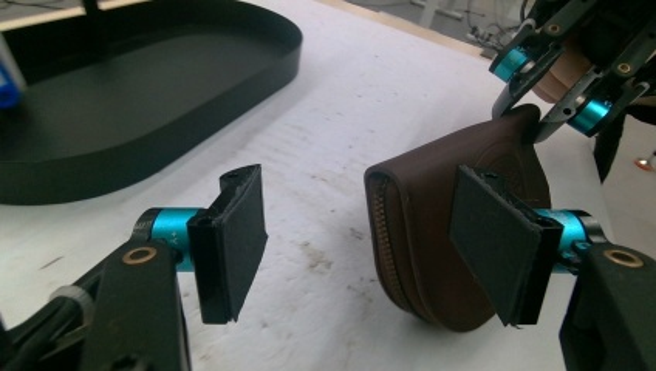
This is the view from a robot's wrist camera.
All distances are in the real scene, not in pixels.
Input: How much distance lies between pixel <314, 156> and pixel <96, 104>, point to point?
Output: Around 0.161 m
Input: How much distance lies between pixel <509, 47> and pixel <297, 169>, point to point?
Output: Around 0.142 m
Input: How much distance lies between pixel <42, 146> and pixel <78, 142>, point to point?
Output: Around 0.018 m
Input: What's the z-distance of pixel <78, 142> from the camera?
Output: Around 0.210 m
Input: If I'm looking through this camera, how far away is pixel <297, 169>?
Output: Around 0.230 m
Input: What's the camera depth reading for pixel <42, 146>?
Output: Around 0.202 m
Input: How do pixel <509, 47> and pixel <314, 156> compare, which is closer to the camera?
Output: Pixel <509, 47>
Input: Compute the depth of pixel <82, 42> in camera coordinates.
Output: Around 0.272 m
